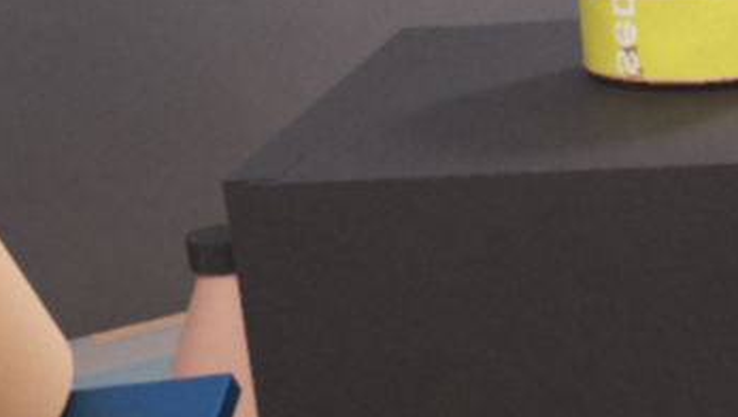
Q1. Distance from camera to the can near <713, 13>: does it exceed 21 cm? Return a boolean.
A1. true

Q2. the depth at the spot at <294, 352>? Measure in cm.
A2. 46.4

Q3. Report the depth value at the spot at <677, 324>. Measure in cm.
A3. 43.4

